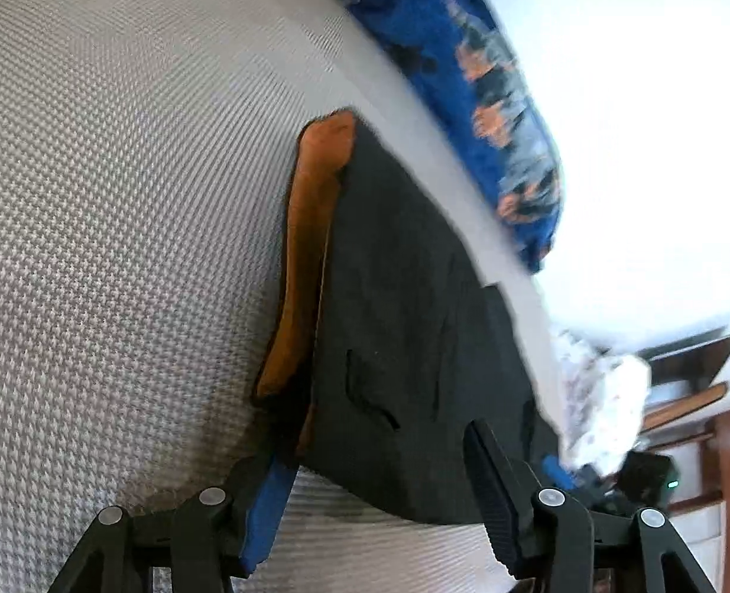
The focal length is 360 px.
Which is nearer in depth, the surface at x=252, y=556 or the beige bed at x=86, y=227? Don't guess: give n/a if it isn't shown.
surface at x=252, y=556
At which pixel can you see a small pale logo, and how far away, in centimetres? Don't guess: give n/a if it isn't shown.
n/a
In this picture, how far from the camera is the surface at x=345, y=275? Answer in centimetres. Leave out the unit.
15.4
